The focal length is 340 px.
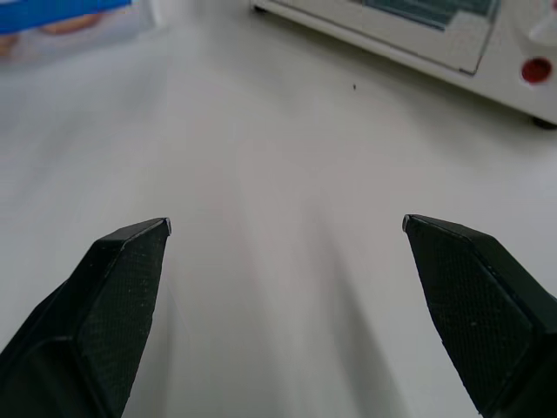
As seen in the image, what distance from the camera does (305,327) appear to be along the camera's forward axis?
5.56 inches

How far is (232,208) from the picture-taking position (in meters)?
0.187

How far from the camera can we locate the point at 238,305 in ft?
0.492

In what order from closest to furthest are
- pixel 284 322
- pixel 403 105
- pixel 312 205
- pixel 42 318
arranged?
pixel 42 318, pixel 284 322, pixel 312 205, pixel 403 105

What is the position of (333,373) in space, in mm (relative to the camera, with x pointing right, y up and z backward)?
(23, -62, -129)

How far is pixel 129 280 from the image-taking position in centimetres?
7.4

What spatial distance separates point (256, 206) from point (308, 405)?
0.321 feet

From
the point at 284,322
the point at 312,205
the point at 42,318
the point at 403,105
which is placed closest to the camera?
the point at 42,318

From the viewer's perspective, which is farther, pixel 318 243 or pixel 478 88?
pixel 478 88

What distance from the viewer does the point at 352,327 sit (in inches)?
5.44

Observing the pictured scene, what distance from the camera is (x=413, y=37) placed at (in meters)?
0.223

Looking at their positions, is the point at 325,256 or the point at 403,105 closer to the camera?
the point at 325,256

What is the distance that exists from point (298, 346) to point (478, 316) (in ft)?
0.269

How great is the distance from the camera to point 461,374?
74 millimetres

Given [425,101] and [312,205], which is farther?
[425,101]

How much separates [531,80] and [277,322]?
0.605ft

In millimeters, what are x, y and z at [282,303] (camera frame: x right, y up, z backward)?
(4, -41, -149)

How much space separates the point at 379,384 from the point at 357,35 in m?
0.232

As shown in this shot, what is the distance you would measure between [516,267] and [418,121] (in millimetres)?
172

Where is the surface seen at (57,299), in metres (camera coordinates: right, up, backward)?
(-0.039, -0.016, -0.061)

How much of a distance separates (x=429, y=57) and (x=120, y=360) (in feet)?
0.778

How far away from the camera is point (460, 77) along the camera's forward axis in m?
0.210

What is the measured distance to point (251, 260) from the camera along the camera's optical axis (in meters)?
0.164
